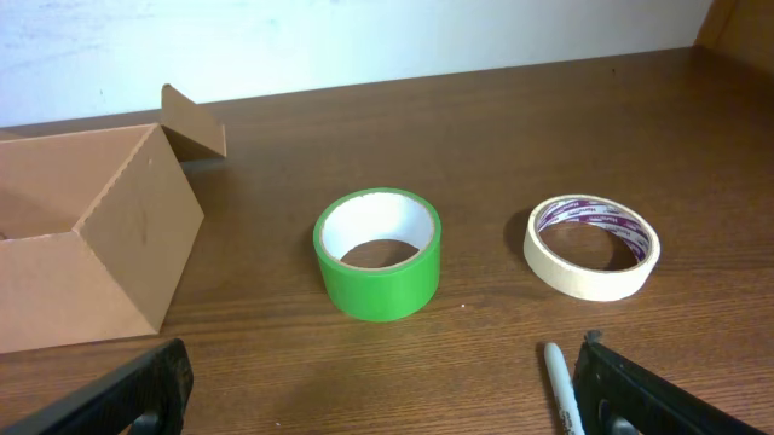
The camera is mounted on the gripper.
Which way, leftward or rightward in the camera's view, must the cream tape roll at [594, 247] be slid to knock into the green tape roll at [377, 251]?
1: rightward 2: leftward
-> 2: leftward
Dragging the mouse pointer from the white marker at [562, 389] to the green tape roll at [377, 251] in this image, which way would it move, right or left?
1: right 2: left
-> 2: left
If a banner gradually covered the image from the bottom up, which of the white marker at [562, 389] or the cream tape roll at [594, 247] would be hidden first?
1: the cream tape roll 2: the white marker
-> 2: the white marker
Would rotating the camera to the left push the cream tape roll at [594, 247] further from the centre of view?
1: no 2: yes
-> 2: yes
